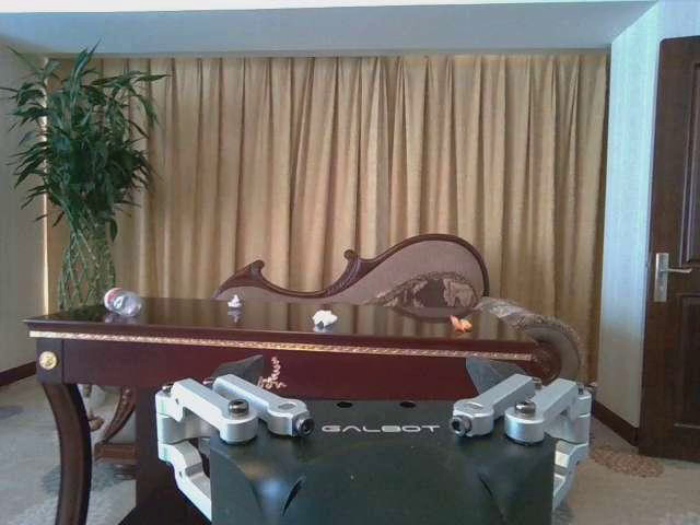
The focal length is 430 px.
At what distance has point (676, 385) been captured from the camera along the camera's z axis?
206.1 centimetres

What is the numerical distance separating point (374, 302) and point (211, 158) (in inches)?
68.30

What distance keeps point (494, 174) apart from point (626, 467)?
1.92m

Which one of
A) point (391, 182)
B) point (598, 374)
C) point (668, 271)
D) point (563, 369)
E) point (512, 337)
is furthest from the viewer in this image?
point (391, 182)

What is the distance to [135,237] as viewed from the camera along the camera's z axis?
320.8cm

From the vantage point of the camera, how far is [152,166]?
318.7 cm

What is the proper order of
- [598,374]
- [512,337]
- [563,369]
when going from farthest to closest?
1. [598,374]
2. [563,369]
3. [512,337]

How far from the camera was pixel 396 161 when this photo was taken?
3.09 m

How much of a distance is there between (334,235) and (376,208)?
369 millimetres

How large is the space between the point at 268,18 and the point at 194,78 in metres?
1.00

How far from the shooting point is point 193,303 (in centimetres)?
133.3

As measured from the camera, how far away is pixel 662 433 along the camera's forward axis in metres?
2.08

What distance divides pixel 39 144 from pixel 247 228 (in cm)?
133.2

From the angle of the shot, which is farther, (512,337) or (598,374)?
(598,374)

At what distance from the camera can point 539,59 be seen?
9.818 ft

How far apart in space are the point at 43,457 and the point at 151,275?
58.37 inches

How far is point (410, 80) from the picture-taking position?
3040mm

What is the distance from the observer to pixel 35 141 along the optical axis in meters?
3.11

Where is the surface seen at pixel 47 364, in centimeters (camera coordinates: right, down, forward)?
(-72.4, 24.2, 103.1)

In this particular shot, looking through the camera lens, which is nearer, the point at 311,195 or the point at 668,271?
the point at 668,271

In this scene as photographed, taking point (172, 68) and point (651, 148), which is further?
point (172, 68)

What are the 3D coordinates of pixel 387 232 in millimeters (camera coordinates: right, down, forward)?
(307, -239, 3101)

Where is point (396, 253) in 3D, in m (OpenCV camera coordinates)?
(0.305, -0.073, 2.556)
